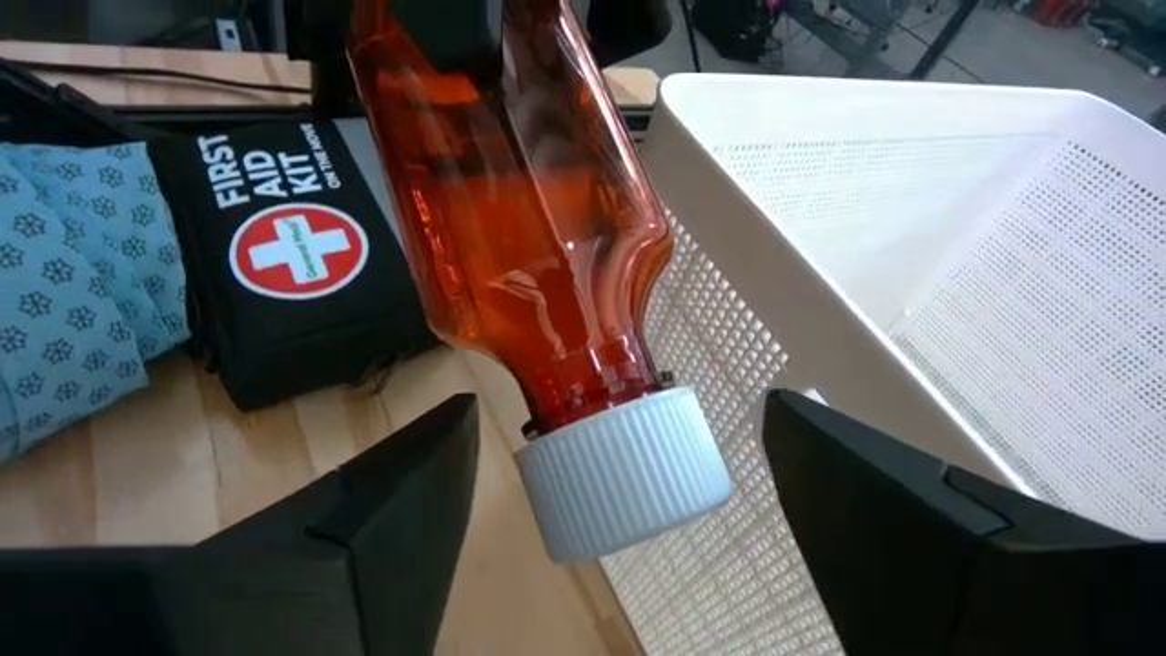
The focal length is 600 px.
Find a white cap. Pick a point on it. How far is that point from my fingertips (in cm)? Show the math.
Where the fingertips would meet: at (637, 425), depth ≈ 10.9 cm
White cap: at (620, 478), depth ≈ 8.4 cm
Ahead = object depth - fingertip depth = 8.4 - 10.9 = -2.5 cm
Right of the fingertips ≈ -0.5 cm
Down from the fingertips ≈ 0.3 cm
Total distance = √(ahead² + right² + down²) = √((-2.5)² + (-0.5)² + 0.3²) = 2.6 cm
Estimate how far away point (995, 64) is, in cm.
336.1
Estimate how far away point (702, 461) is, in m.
0.087
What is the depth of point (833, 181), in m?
0.284
